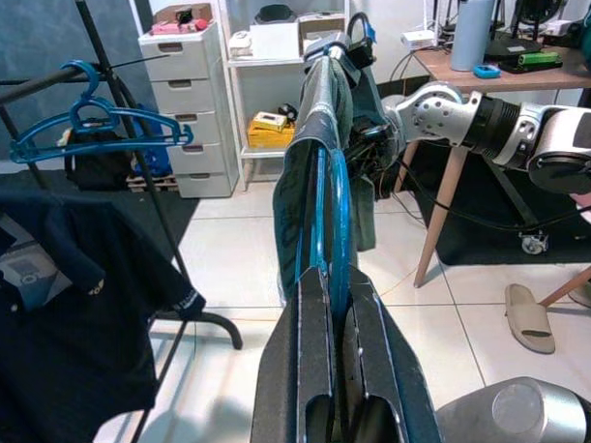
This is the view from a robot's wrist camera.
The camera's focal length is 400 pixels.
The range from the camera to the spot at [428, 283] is 134 cm.
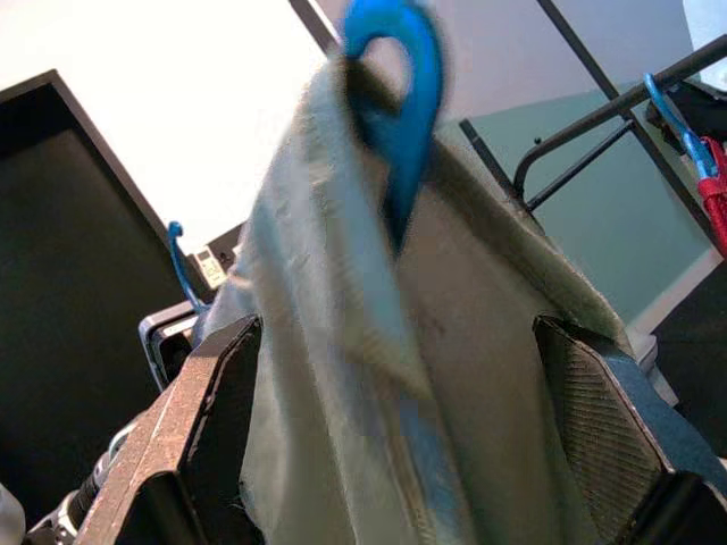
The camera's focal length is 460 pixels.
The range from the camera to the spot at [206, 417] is 7 cm.
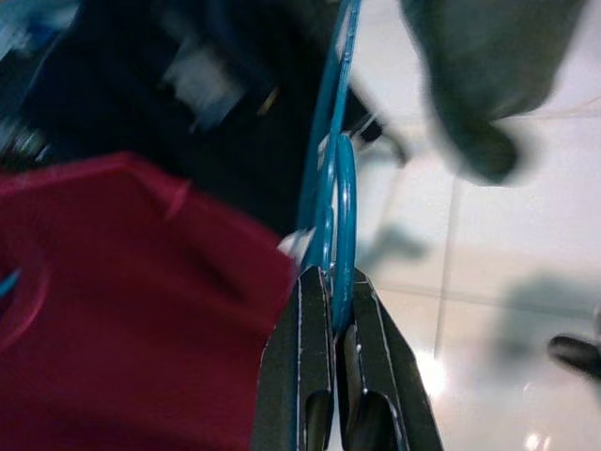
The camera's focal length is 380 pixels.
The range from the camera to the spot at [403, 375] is 7 cm.
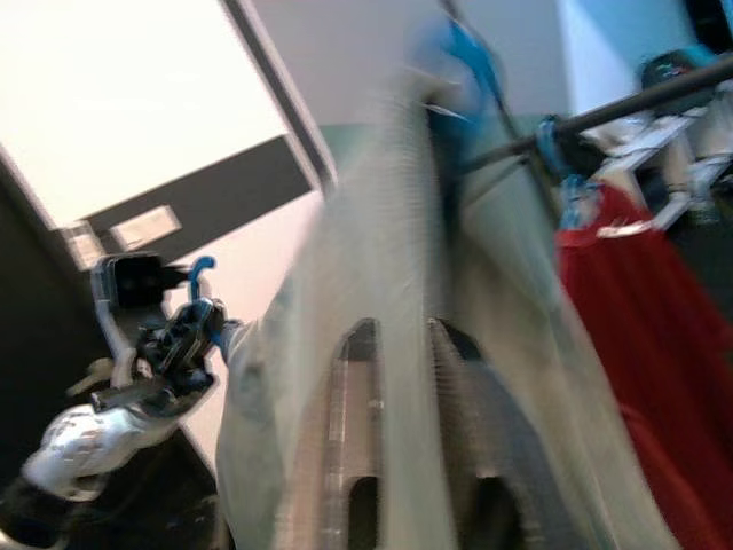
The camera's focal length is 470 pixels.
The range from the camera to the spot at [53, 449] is 35 cm.
